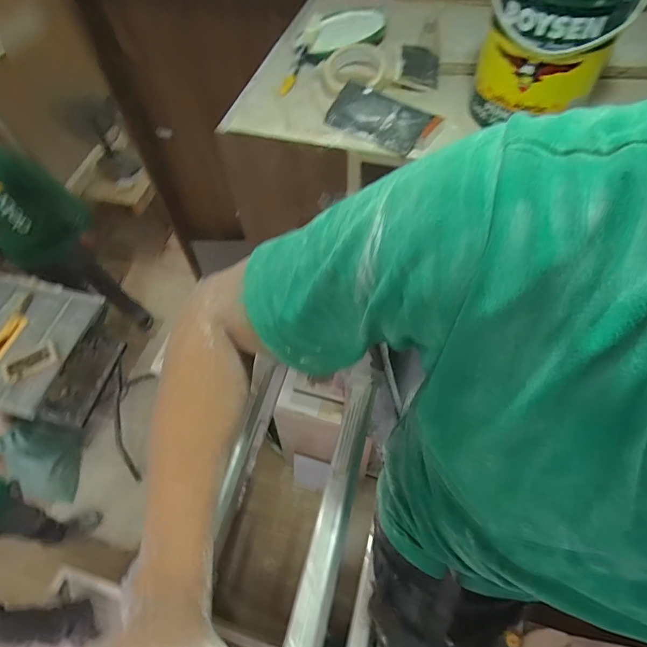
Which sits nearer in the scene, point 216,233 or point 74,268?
point 216,233

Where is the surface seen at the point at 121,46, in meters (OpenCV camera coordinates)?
(-0.511, -0.700, 1.066)

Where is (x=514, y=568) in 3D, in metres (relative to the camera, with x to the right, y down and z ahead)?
(0.173, 0.222, 0.381)

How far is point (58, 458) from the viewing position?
2.08m

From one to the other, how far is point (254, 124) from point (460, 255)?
548 millimetres

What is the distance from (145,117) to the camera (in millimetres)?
1284

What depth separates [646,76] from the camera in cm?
69.0

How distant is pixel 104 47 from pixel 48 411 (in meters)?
1.39

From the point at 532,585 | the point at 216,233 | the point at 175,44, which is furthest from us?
the point at 216,233

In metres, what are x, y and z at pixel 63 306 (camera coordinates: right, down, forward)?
(-1.061, -0.071, 1.719)

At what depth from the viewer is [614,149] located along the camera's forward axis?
167mm

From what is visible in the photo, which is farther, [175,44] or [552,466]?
[175,44]

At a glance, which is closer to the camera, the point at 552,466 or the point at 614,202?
the point at 614,202

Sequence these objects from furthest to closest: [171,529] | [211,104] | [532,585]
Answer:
[211,104], [532,585], [171,529]

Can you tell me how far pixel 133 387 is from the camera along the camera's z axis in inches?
86.45

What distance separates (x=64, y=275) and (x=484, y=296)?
229.7 cm

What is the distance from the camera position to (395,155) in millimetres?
619

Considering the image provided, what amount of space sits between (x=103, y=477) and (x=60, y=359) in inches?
34.61

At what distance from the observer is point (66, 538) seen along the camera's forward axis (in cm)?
198.4

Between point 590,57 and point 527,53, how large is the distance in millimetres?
81

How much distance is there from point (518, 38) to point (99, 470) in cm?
246.4

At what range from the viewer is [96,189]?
2.22 metres

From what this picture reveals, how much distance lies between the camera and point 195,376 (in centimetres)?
35.3
